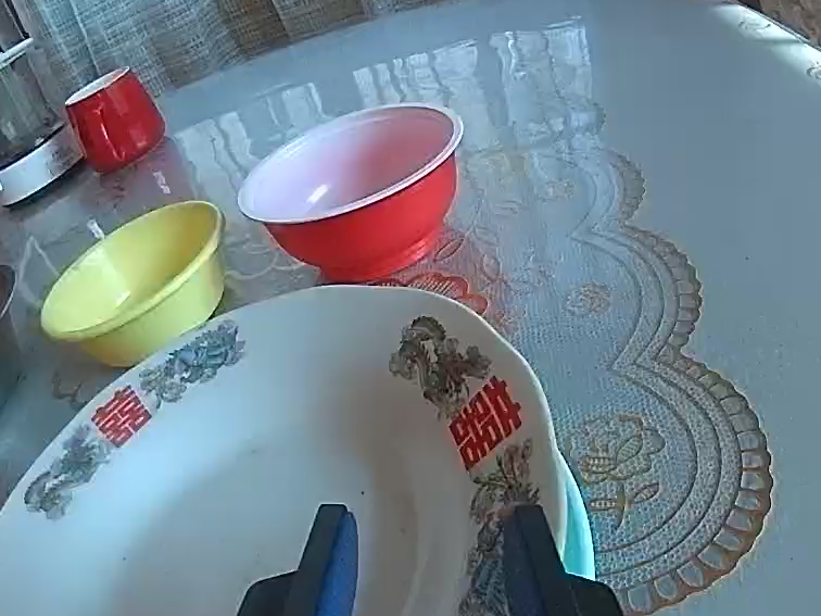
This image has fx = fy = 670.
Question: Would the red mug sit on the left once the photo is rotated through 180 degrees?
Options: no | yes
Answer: no

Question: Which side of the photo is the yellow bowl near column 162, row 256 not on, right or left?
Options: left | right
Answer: right

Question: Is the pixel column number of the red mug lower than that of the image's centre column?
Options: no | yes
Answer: yes

